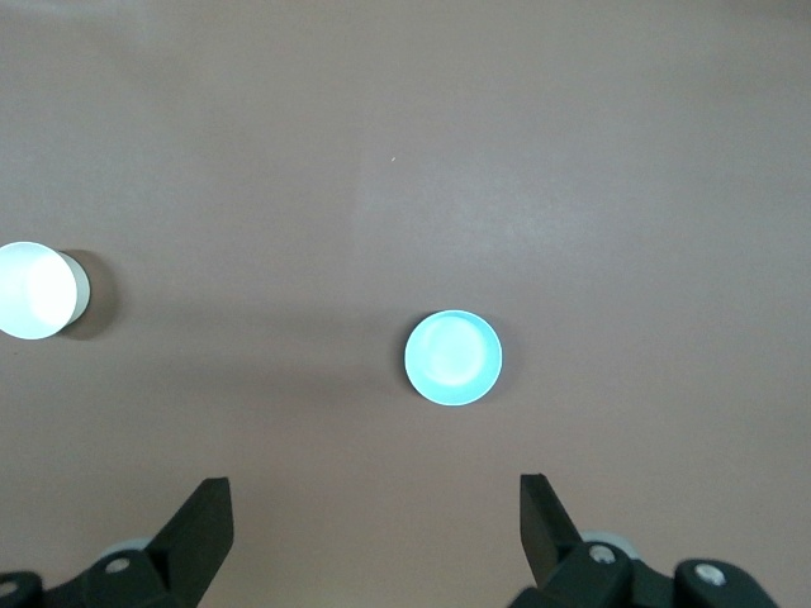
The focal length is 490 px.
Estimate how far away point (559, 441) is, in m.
0.652
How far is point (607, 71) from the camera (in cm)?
60.5
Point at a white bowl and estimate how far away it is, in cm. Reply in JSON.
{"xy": [32, 289], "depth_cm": 61.6}
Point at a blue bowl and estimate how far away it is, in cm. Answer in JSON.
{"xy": [453, 359], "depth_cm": 63.3}
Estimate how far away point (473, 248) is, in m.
0.629
